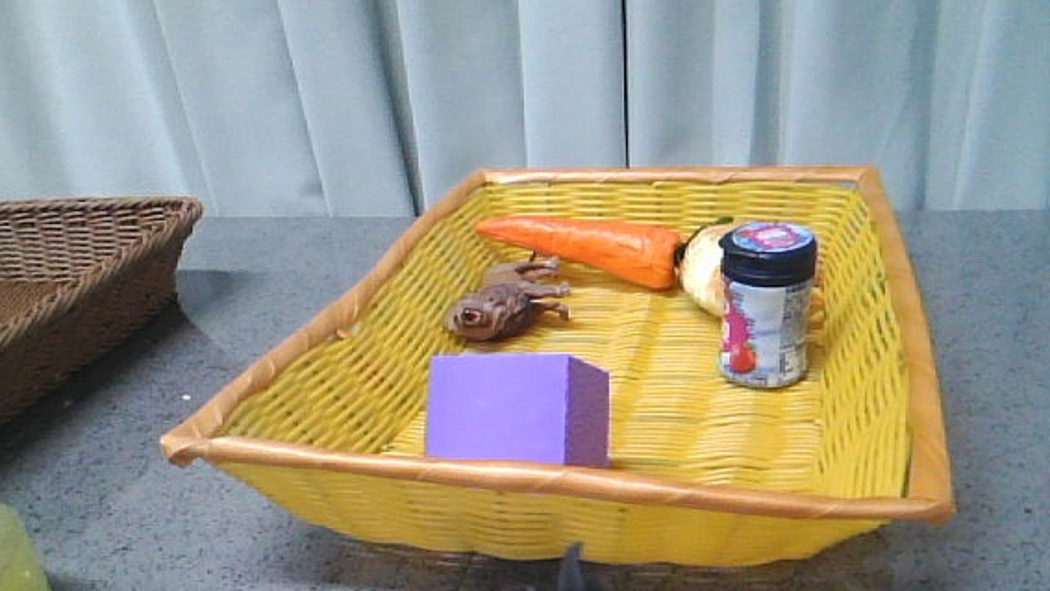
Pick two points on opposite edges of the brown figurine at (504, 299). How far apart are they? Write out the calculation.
Physical size ≈ 7.9 cm
Edges: (447, 316), (563, 282)
Size in the image = √((563 − 447)² + (316 − 282)²) = 121 px
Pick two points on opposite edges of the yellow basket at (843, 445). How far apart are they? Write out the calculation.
Physical size ≈ 29.8 cm
Edges: (246, 371), (931, 365)
Size in the image = √((931 − 246)² + (371 − 365)²) = 685 px
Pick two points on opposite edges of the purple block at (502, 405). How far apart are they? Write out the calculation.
Physical size ≈ 7.7 cm
Edges: (428, 401), (607, 412)
Size in the image = √((607 − 428)² + (412 − 401)²) = 179 px
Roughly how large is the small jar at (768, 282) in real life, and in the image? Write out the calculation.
Physical size ≈ 8.5 cm
Edges: (767, 386), (769, 223)
Size in the image = √((769 − 767)² + (386 − 223)²) = 163 px
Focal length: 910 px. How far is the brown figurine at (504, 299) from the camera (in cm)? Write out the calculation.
Depth = focal length × physical size ÷ size in the image = 910 × 7.9 ÷ 121 = 59.4 cm
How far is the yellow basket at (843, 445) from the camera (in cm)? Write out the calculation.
Depth = focal length × physical size ÷ size in the image = 910 × 29.8 ÷ 685 = 39.6 cm
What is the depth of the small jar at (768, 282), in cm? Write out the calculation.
Depth = focal length × physical size ÷ size in the image = 910 × 8.5 ÷ 163 = 47.5 cm
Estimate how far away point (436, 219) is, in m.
0.598
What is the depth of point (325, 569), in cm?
40.2
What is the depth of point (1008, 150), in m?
0.714
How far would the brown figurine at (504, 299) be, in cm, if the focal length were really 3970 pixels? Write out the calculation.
Depth = focal length × physical size ÷ size in the image = 3970 × 7.9 ÷ 121 = 259.2 cm
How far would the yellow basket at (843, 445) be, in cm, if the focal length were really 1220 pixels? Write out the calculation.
Depth = focal length × physical size ÷ size in the image = 1220 × 29.8 ÷ 685 = 53.1 cm
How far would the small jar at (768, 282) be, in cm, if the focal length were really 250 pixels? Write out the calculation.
Depth = focal length × physical size ÷ size in the image = 250 × 8.5 ÷ 163 = 13.0 cm
